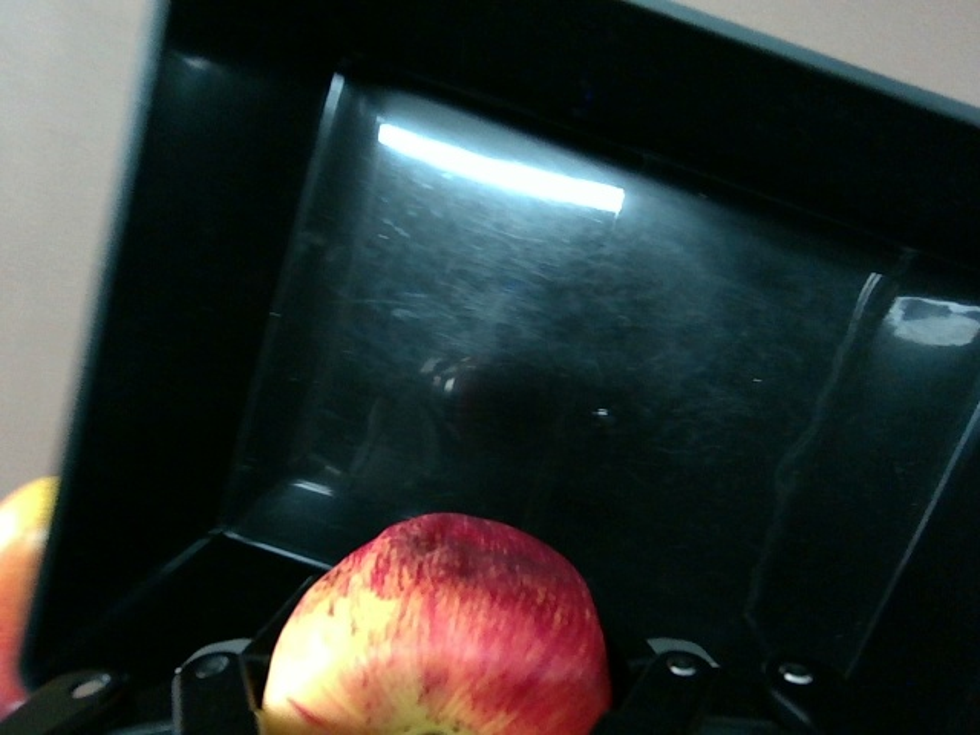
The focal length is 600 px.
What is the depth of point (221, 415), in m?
0.243
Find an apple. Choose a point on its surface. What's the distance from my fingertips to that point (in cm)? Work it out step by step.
Where the fingertips would meet: pixel (457, 598), depth ≈ 16.4 cm
Apple: pixel (444, 637), depth ≈ 10.0 cm
Ahead = object depth - fingertip depth = 10.0 - 16.4 = -6.4 cm
Right of the fingertips ≈ 0.2 cm
Down from the fingertips ≈ -1.8 cm
Total distance = sqrt(ahead^2 + right^2 + down^2) = sqrt((-6.4)^2 + 0.2^2 + (-1.8)^2) = 6.7 cm
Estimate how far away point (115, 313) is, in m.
0.164
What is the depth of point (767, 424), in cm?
25.4
